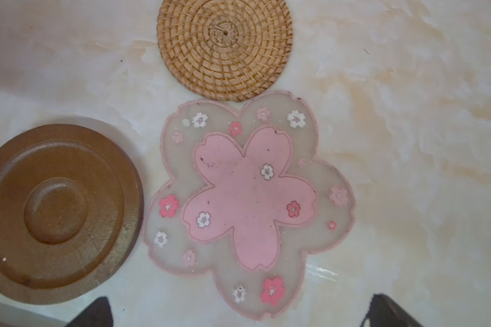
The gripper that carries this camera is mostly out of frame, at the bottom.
[INFO] axial distance tip to the brown round disc at [55, 202] (millimeters): 91
[INFO] lateral correction for the tan rattan coaster at [224, 28]: left
[INFO] the flower coaster at [254, 205] distance along gripper axis (millimeters): 103
